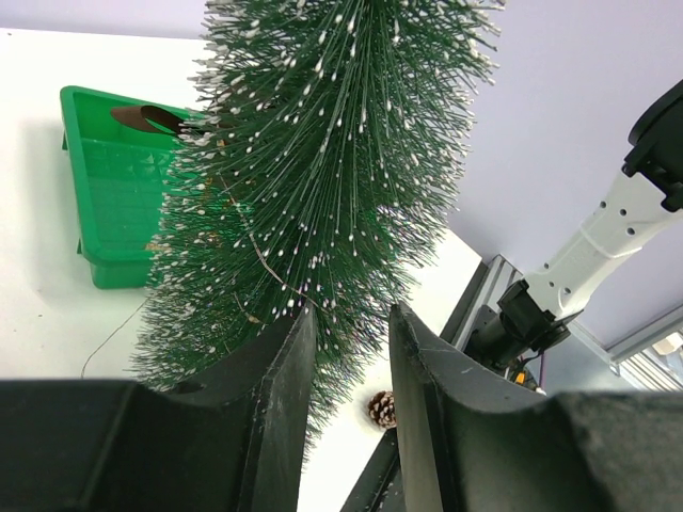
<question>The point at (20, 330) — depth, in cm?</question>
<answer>32.3 cm</answer>
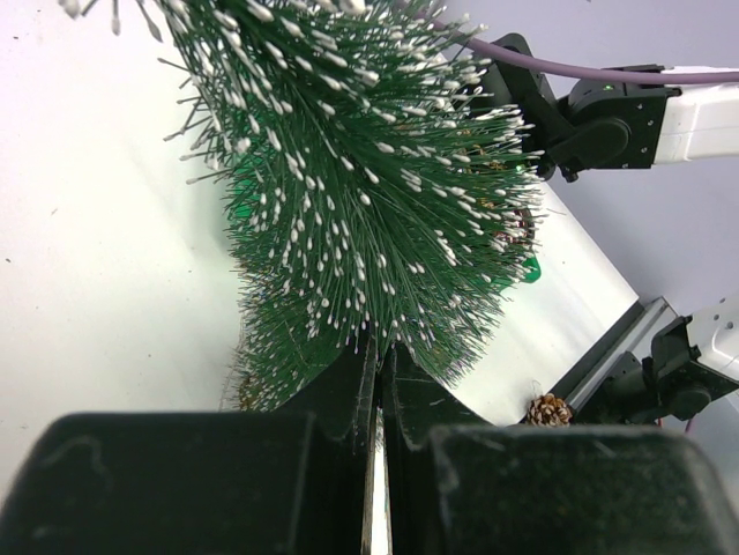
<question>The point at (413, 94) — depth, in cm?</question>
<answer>12.0 cm</answer>
